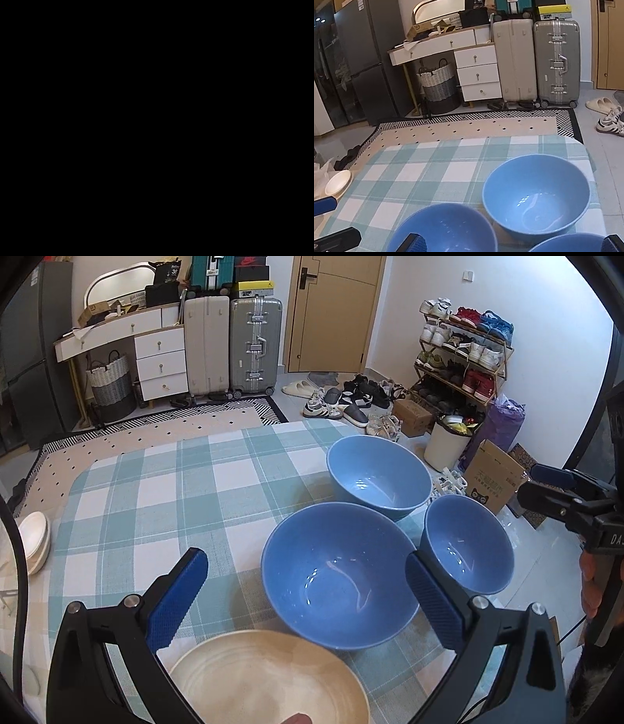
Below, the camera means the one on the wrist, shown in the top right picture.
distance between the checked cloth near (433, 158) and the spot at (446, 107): 1.72 m.
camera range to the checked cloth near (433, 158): 0.68 m.
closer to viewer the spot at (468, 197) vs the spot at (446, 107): The spot at (468, 197).
